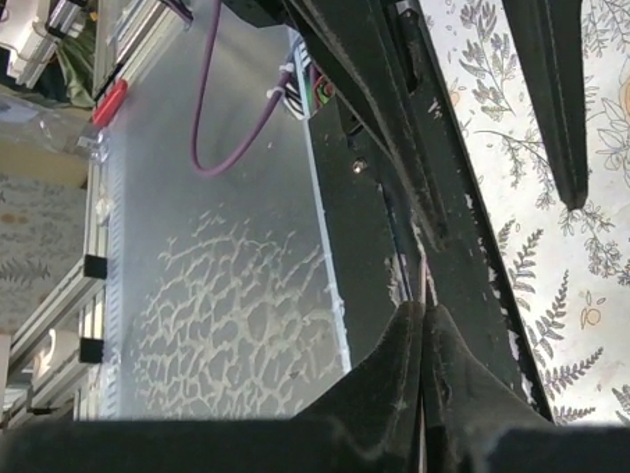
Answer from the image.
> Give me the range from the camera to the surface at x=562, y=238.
29.6 centimetres
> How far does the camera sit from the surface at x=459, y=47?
39.0 centimetres
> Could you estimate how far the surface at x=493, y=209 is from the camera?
33.7 centimetres
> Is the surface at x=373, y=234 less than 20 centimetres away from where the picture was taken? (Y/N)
N
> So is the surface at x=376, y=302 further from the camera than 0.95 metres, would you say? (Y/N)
N
